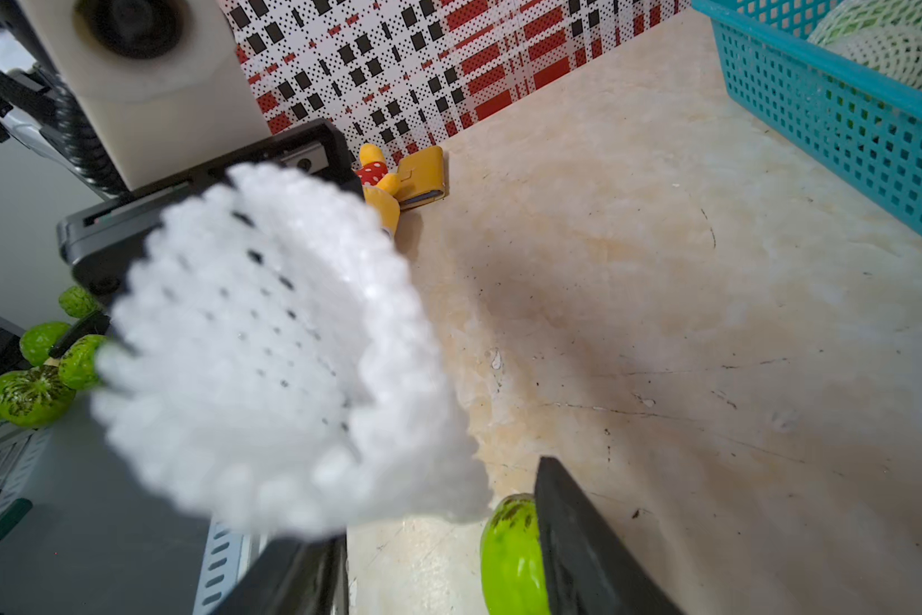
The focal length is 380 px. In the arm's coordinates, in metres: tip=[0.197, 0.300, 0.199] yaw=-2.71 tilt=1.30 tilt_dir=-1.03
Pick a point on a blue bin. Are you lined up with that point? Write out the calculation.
Blue bin: at (799, 91)
Spot straight below the gripper: (529, 587)
Gap right in the image ≈ 0.278 m
Gap up in the image ≈ 0.289 m
Image right, in the arm's axes = (cos(yaw), sin(yaw)) = (cos(-2.71), sin(-2.71)) = (-0.908, -0.418)
Image up, in the arm's axes = (-sin(yaw), cos(yaw)) = (0.418, -0.908)
Move = gap right × image right + gap up × image up = 0.278 × (-0.908, -0.418) + 0.289 × (0.418, -0.908) = (-0.132, -0.379) m
Goal = tip + move = (0.197, 0.300) + (-0.132, -0.379) = (0.065, -0.079) m
Distance to move = √((-0.132)² + (-0.379)²) = 0.401 m
Lined up (within 0.02 m)? 0.401 ≥ 0.02, so no
